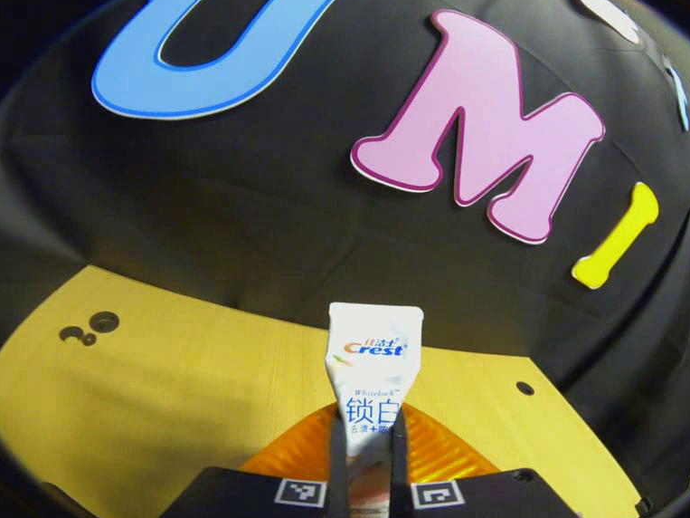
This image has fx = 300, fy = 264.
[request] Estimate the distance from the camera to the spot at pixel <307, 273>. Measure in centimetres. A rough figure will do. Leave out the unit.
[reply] 42
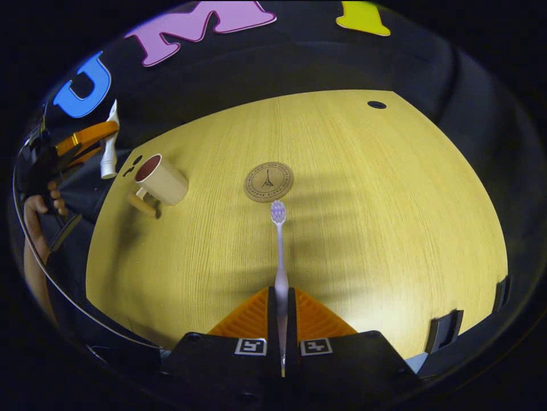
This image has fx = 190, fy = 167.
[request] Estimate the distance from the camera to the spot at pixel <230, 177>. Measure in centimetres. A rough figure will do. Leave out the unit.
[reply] 35
